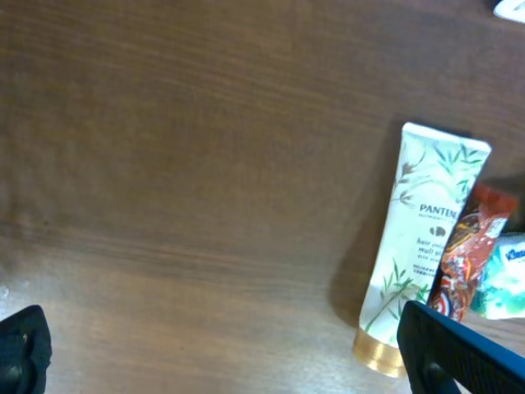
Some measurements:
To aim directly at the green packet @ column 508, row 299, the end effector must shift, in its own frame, down.
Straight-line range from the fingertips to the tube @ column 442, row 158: 0.279 meters.
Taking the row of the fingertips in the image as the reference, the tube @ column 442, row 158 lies above it.
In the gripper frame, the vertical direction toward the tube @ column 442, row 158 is down.
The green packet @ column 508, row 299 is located 0.338 meters from the end effector's fingertips.
